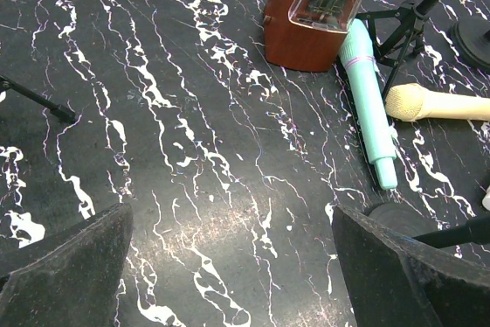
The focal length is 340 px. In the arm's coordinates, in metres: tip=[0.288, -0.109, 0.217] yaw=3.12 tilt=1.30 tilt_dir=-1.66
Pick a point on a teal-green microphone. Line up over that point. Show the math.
Teal-green microphone: at (356, 52)
Spot straight below the gripper: (179, 271)
Offset right in the image ≈ 0.204 m
Offset up in the image ≈ 0.279 m
Image right, in the arm's axes = (cos(yaw), sin(yaw)) = (cos(3.12), sin(3.12)) = (-1.000, 0.022)
Image up, in the arm's axes = (-sin(yaw), cos(yaw)) = (-0.022, -1.000)
Move = offset right × image right + offset up × image up = 0.204 × (-1.000, 0.022) + 0.279 × (-0.022, -1.000) = (-0.210, -0.275) m
New position = tip + move = (0.288, -0.109) + (-0.210, -0.275) = (0.078, -0.384) m
Length of the move = √((-0.210)² + (-0.275)²) = 0.346 m
Already lined up (within 0.02 m)? 0.346 ≥ 0.02, so no
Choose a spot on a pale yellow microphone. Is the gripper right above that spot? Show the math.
Pale yellow microphone: at (410, 102)
Spot straight below the gripper: (179, 271)
Offset right in the image ≈ 0.269 m
Offset up in the image ≈ 0.211 m
Image right, in the arm's axes = (cos(yaw), sin(yaw)) = (cos(3.12), sin(3.12)) = (-1.000, 0.022)
Image up, in the arm's axes = (-sin(yaw), cos(yaw)) = (-0.022, -1.000)
Move = offset right × image right + offset up × image up = 0.269 × (-1.000, 0.022) + 0.211 × (-0.022, -1.000) = (-0.274, -0.205) m
New position = tip + move = (0.288, -0.109) + (-0.274, -0.205) = (0.014, -0.314) m
Length of the move = √((-0.274)² + (-0.205)²) = 0.342 m
Lined up (within 0.02 m)? 0.342 ≥ 0.02, so no
